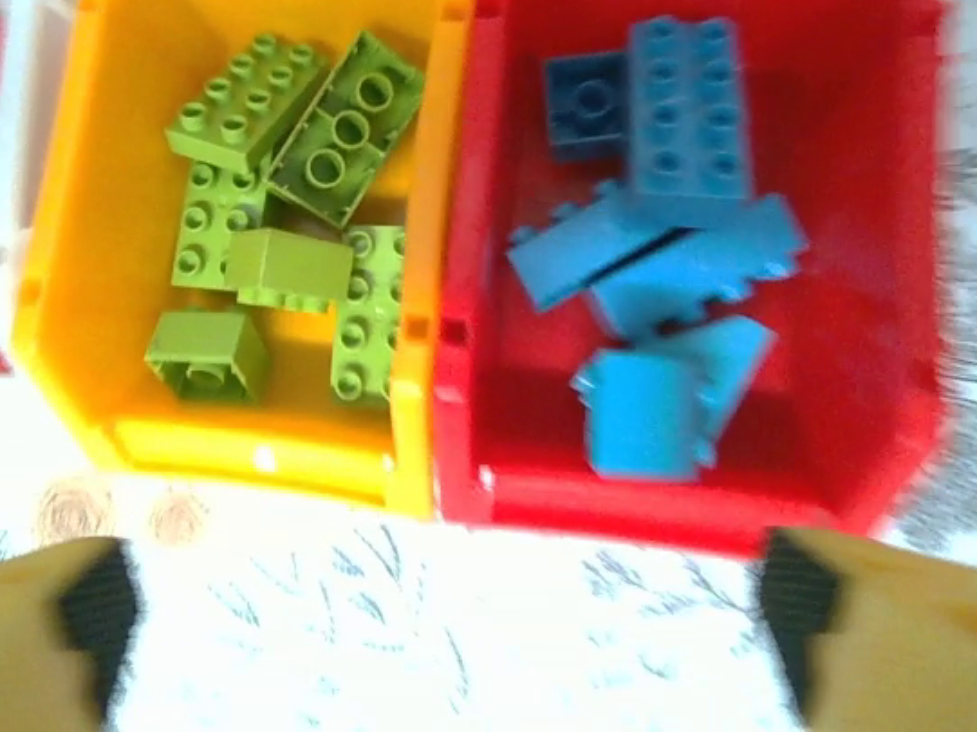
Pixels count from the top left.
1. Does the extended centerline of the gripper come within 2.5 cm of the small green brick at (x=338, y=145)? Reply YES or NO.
NO.
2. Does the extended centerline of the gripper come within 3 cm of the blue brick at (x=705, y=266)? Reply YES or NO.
NO.
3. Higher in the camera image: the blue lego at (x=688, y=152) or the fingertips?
The blue lego at (x=688, y=152).
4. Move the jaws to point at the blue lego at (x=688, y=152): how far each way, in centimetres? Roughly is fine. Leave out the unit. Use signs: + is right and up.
+7, +2
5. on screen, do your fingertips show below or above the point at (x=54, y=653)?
Above.
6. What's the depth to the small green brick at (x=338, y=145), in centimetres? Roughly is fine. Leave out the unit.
25
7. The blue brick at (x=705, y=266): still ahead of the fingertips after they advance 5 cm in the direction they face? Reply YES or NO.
YES.
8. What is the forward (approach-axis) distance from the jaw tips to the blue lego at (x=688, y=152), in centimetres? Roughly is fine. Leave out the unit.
13
